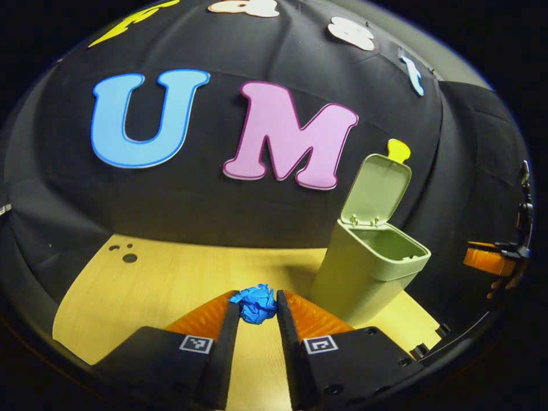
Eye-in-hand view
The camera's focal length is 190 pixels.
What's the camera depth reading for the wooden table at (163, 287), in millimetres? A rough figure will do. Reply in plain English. I'd say 385mm.
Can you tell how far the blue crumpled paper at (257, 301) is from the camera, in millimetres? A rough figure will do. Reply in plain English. Roughly 118mm from the viewpoint.
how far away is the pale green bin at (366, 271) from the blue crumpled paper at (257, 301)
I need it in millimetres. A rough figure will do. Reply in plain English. It's about 251mm.
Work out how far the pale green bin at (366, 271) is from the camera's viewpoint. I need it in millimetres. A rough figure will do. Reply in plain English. The camera is 284mm from the pale green bin at (366, 271).
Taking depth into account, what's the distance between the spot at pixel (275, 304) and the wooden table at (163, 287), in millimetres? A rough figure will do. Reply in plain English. Estimated: 431mm.
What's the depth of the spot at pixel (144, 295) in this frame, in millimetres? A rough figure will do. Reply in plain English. Looks like 332mm.
